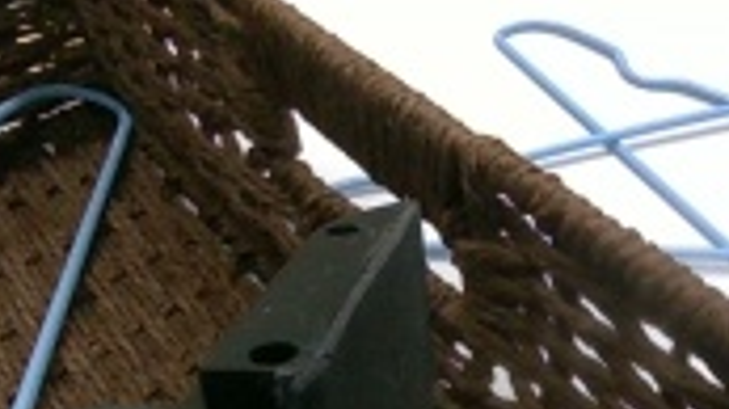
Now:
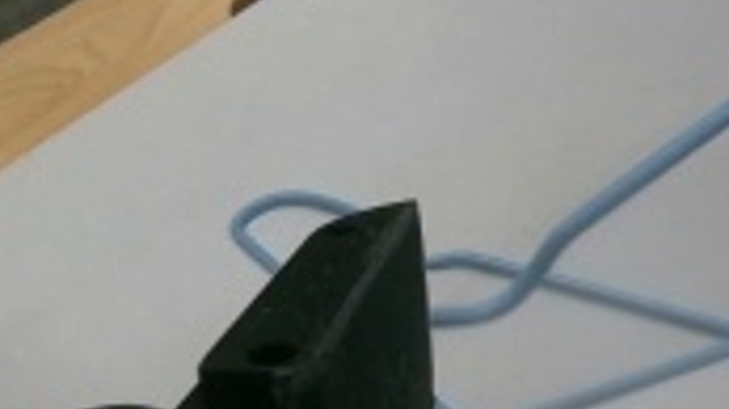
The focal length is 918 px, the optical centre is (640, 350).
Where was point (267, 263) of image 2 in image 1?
[521, 61]
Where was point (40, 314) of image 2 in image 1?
hidden
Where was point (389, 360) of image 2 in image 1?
on the gripper
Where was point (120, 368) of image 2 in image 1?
hidden
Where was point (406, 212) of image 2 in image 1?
on the gripper
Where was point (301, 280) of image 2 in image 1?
on the gripper
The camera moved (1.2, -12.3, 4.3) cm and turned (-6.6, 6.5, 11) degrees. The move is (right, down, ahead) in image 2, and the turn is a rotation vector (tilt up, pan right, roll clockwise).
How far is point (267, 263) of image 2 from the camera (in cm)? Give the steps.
Match in image 1: (521, 61)
Lens distortion: small
Corrected for the turn = (521, 61) rotated by (6.6, -6.5, -11) degrees = (338, -28)
Disparity in y = -28 - 263 = -291 px
Pixels from centre = -28 - 350 = -378 px
Depth = (focal length × move down - pixels from centre × move ahead) / disparity = (918 × (-12.3) - (-378) × 4.3) / (-291) = (-11291.4 - (-1625.4)) / (-291) = -9666 / (-291) = 33.2 cm
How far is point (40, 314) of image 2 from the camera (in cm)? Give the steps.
Match in image 1: hidden, so can't triangulate
Depth by eye ≈ 31.5 cm
